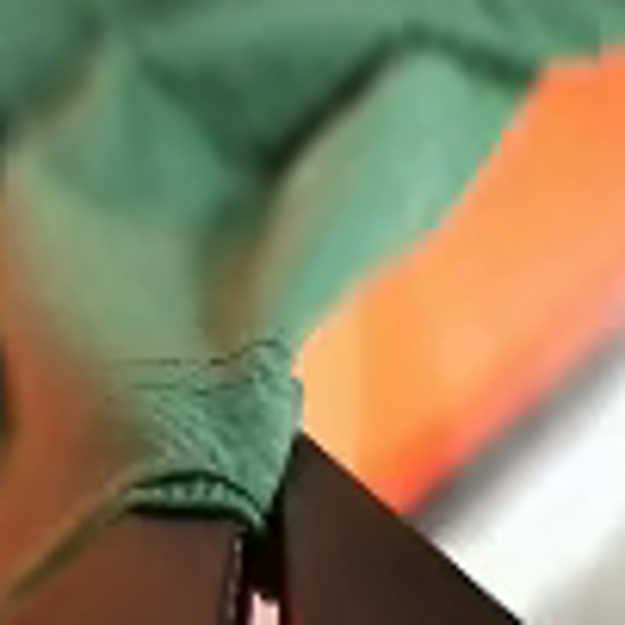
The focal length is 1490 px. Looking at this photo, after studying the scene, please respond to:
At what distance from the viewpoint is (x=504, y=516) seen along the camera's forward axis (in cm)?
63.8

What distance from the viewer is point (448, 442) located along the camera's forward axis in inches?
24.91

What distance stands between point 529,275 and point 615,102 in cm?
10.2

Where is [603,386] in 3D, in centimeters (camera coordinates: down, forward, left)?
(3.4, 68.7, -13.3)

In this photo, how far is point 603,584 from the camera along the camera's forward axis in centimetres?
66.1

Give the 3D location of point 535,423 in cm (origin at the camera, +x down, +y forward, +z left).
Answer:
(4.9, 66.2, -9.8)

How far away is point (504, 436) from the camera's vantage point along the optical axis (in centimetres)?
65.1

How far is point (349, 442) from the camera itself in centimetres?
60.3

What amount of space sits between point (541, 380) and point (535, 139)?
0.356 ft

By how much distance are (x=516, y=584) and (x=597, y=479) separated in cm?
6.7

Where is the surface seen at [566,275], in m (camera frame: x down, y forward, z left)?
(-0.017, 0.679, -0.115)

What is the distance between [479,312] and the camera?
64.8 centimetres

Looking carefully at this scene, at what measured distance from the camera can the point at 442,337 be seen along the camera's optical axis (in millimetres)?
636

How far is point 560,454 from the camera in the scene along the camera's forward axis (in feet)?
2.175

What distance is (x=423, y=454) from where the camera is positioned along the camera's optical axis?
24.64 inches

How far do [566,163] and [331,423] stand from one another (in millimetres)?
176

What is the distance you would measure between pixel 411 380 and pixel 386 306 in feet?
0.109
